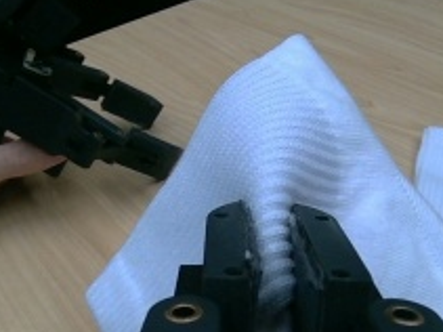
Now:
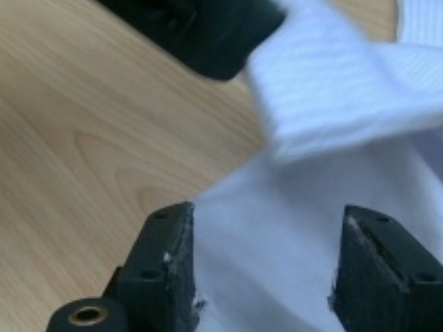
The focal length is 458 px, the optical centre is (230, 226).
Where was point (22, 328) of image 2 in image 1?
out of view
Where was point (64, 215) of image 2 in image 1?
out of view
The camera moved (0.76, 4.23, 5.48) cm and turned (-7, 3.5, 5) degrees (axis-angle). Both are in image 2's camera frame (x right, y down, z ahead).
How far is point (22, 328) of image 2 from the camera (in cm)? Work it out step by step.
In image 1: out of view, so can't triangulate
Depth by eye: about 13.7 cm
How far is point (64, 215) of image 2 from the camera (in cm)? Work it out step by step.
In image 1: out of view, so can't triangulate
Depth by eye: about 16.3 cm
